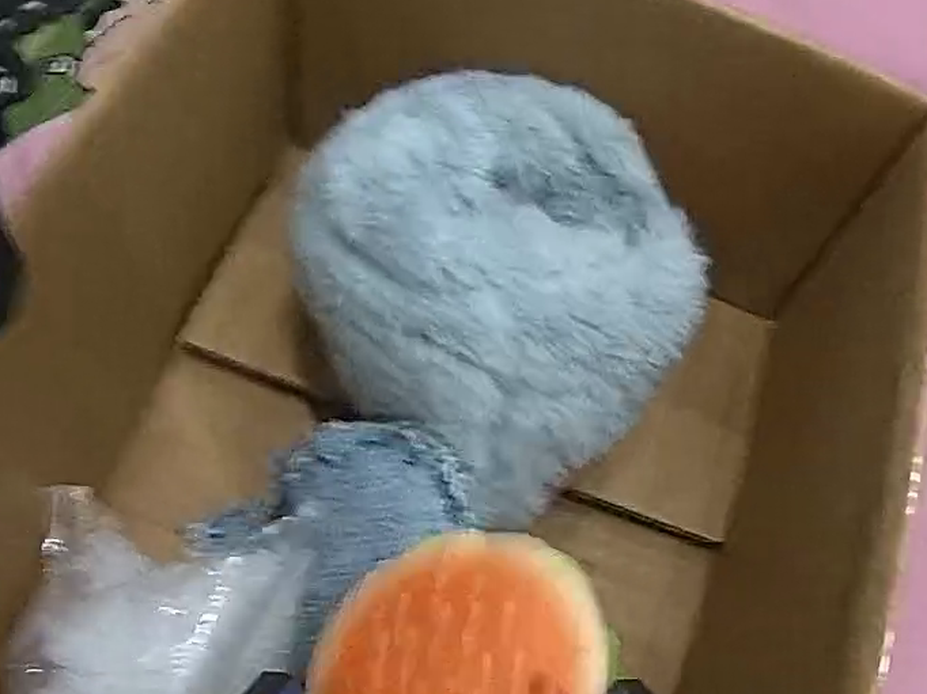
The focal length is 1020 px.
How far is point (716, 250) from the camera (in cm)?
25.0
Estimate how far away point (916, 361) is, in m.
0.163
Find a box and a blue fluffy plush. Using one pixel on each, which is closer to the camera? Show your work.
Box: pixel (151, 371), depth ≈ 23.4 cm
Blue fluffy plush: pixel (499, 272), depth ≈ 18.6 cm
Comparison: 18.6 < 23.4
Closer: blue fluffy plush
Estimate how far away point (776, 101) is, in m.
0.203
